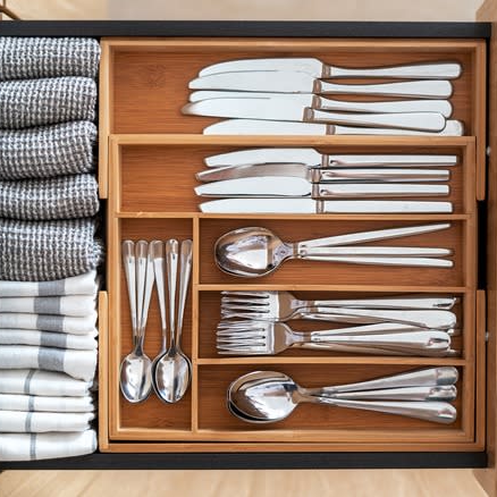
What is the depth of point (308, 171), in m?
0.892
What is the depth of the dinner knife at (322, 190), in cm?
88.7
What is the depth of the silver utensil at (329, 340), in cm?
88.2
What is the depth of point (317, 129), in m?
0.881
